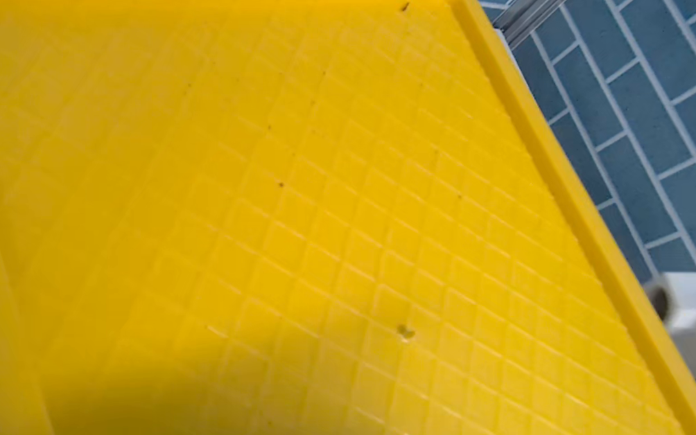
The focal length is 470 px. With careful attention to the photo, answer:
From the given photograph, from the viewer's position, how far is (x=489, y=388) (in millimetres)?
121

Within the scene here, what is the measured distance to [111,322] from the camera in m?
0.076

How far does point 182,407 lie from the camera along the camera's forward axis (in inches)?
2.99

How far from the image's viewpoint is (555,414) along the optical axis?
0.425ft

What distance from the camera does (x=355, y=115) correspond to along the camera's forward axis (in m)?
0.140

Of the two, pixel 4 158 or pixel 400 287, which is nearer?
pixel 4 158

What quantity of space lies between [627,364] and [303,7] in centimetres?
13.6

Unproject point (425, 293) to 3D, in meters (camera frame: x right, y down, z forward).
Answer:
(0.018, 0.019, 0.124)

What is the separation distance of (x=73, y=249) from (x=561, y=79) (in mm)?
755

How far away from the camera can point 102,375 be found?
7.1 centimetres

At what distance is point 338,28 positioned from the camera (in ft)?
0.507

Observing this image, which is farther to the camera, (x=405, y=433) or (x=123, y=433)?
(x=405, y=433)

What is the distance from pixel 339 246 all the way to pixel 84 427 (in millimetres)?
68

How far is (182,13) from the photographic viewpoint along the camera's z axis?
122 millimetres

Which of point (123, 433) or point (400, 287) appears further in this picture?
point (400, 287)

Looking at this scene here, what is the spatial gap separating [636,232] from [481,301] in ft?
2.043

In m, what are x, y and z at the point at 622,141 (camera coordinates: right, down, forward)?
(0.317, -0.079, 0.688)

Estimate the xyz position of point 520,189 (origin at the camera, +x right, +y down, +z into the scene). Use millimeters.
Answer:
(50, -7, 165)

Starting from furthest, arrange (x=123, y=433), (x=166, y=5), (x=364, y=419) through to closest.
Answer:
(x=166, y=5) > (x=364, y=419) > (x=123, y=433)

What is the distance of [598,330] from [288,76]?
4.41 inches

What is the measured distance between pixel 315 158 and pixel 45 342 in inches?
3.06

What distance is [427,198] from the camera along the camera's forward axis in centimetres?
14.0

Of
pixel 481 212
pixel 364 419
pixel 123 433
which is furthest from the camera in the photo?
pixel 481 212
